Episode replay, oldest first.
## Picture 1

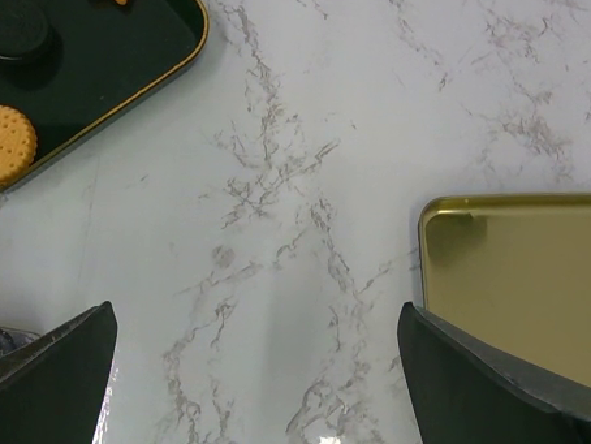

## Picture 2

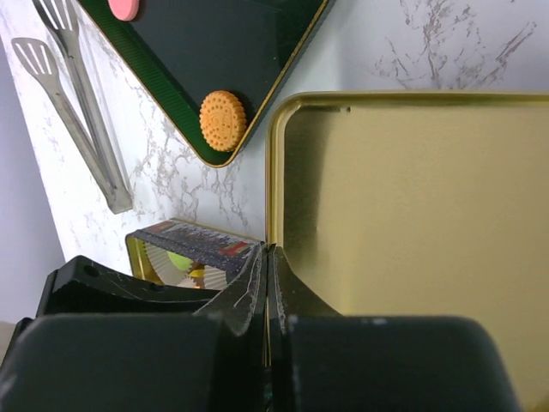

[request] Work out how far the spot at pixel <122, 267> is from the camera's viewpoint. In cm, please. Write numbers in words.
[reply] Fifty-one centimetres.
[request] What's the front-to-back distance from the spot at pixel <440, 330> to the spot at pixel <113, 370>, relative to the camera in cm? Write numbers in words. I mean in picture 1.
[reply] Fifteen centimetres.
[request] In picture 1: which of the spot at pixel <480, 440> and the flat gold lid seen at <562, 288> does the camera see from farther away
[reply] The flat gold lid seen at <562, 288>.
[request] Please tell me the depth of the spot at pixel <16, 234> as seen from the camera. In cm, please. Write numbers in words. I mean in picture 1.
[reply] Twenty-nine centimetres.
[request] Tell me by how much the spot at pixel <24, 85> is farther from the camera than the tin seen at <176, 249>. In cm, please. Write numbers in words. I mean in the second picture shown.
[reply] Twenty-six centimetres.
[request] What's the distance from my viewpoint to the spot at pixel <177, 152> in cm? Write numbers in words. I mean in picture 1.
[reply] Thirty centimetres.
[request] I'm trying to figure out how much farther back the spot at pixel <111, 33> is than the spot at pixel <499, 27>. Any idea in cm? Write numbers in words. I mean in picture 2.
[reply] Seventeen centimetres.
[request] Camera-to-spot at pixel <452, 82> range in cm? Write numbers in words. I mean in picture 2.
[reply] Eighteen centimetres.
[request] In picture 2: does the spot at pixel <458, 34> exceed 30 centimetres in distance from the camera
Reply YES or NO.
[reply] NO.
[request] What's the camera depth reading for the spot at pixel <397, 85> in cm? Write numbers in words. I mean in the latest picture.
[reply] Nineteen centimetres.
